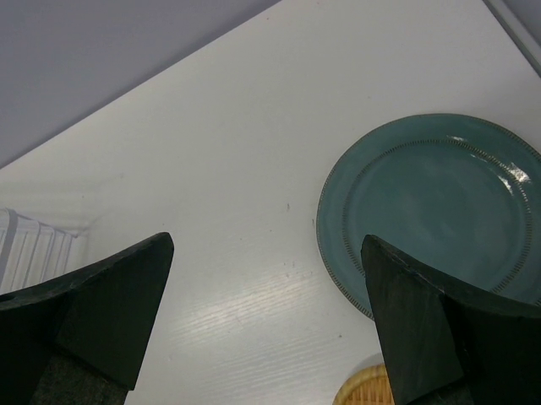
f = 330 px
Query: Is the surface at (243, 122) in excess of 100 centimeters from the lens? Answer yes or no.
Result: No
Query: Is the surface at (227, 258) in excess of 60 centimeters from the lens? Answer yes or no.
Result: No
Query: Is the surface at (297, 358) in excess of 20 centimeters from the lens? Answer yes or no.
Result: Yes
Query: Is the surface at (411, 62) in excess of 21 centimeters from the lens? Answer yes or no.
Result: Yes
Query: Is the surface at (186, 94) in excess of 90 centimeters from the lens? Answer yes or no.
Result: No
